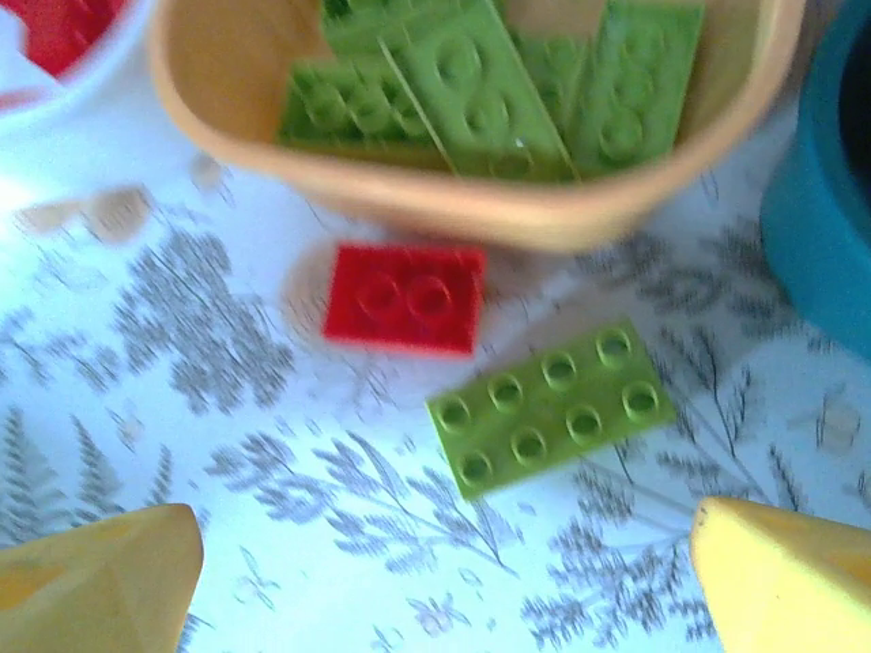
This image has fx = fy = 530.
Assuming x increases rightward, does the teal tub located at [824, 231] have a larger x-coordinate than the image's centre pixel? yes
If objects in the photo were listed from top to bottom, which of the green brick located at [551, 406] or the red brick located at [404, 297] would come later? the green brick
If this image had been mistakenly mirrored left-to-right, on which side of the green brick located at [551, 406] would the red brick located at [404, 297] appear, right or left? right
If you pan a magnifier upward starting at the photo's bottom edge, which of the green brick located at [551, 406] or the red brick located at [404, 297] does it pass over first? the green brick
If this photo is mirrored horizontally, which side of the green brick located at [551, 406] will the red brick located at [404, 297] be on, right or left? right
